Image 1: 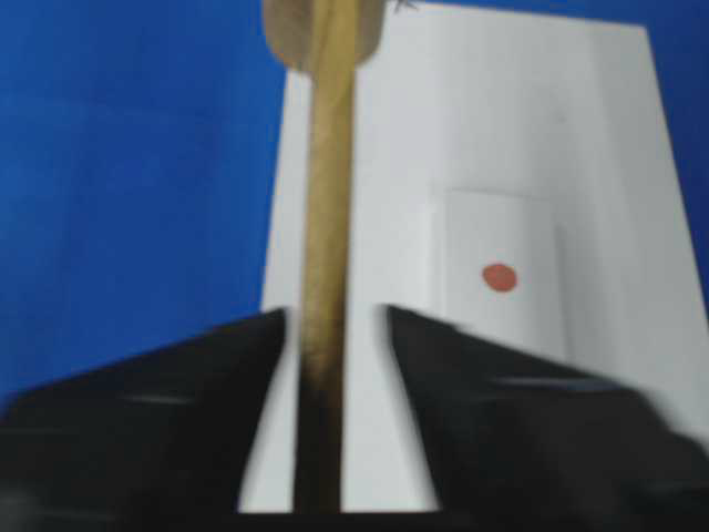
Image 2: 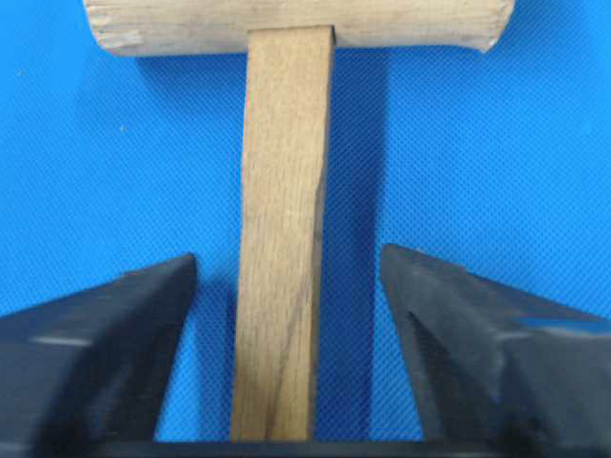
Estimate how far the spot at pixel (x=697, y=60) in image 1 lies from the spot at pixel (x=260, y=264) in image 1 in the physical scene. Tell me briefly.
Just about 11.6 in.
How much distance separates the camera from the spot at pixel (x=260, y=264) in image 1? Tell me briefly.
It's roughly 13.8 in from the lens.
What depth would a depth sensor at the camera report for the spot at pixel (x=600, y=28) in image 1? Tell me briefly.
Roughly 17.3 in.
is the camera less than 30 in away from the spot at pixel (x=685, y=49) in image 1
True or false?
true
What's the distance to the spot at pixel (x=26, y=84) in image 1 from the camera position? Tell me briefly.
15.4 in or so.
